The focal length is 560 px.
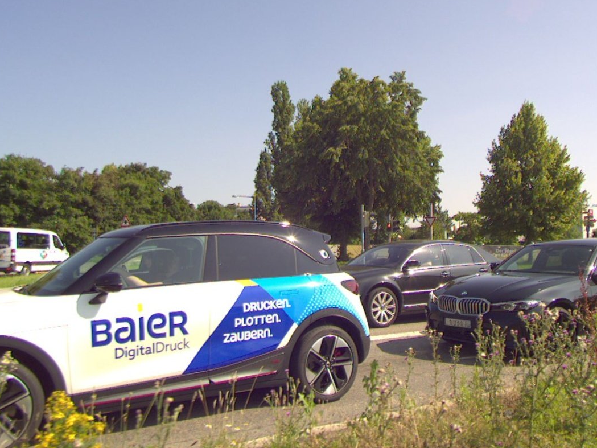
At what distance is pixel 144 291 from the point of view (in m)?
4.38

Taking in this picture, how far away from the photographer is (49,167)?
6683 cm

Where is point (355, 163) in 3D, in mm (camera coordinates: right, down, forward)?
(3702, -3794, 36336)

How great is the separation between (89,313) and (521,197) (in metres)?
37.1

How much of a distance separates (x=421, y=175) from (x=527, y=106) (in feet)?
28.4

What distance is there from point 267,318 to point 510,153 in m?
35.4

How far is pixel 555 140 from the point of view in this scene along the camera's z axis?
3780 centimetres

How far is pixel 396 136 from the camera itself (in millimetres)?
37522

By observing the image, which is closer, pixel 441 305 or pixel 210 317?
pixel 210 317

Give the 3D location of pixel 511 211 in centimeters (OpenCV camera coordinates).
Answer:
(1389, -79, 3644)

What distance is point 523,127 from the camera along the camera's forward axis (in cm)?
3891

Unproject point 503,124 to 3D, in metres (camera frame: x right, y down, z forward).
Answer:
(14.56, -6.74, 39.67)

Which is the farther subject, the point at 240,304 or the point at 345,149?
the point at 345,149

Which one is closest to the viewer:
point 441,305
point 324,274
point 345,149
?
point 324,274

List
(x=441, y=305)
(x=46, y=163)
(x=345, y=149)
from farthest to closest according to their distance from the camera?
(x=46, y=163) → (x=345, y=149) → (x=441, y=305)

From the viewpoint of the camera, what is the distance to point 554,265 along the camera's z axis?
8.97 m

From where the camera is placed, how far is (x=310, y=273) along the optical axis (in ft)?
17.0

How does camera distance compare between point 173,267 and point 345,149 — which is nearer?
point 173,267

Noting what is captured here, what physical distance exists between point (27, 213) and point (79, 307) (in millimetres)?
70045

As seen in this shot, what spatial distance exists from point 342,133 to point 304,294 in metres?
32.2

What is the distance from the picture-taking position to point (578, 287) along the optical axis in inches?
176

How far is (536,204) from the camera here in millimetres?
35723

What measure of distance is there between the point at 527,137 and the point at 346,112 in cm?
1224
